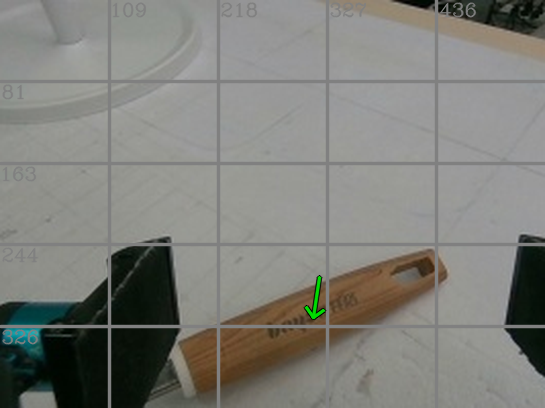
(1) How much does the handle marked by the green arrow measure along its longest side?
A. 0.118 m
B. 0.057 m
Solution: A
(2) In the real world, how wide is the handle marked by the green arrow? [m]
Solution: 0.022 m
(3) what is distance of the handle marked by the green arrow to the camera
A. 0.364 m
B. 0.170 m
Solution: B
